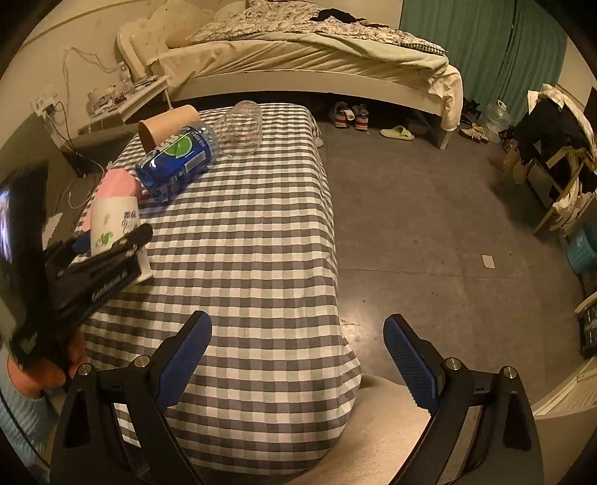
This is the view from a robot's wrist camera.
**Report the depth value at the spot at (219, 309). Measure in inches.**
7.9 inches

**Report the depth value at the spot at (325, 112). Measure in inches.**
55.5 inches

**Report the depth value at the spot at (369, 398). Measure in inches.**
6.8 inches

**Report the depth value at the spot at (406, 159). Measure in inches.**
45.8 inches

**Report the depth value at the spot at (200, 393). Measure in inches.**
6.2 inches

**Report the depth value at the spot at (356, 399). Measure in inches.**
6.9 inches

